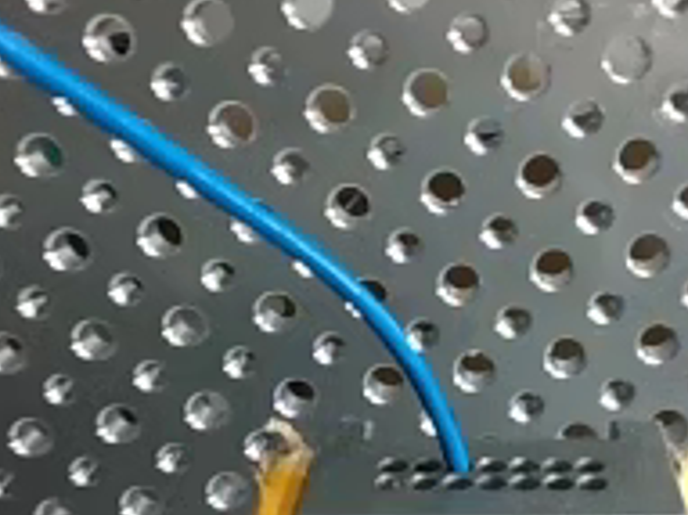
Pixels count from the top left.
Q1. How far is point (x=120, y=264) located from point (x=596, y=491)? Report lengths in centimetres.
A1. 13.9

Q2. Need depth of point (x=675, y=477) from the camera. Report lengths in centimetres.
A2. 12.0

Q3. Find the distance between point (x=570, y=235) and point (x=336, y=45). Report lengths in centimetres.
A3. 6.0

Q4. what depth is point (x=336, y=45) at
Report lengths in centimetres.
A4. 21.7

